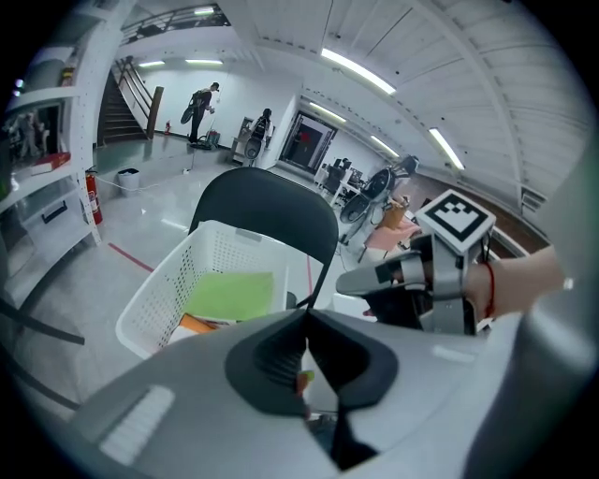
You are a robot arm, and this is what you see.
From the lens, the spot at pixel x=430, y=244 is about 11 cm away.
As far as I can tell, the spot at pixel x=262, y=225 is 40 cm from the camera.
Going straight from the spot at pixel x=430, y=244 to the spot at pixel x=262, y=225 covers 38 cm.
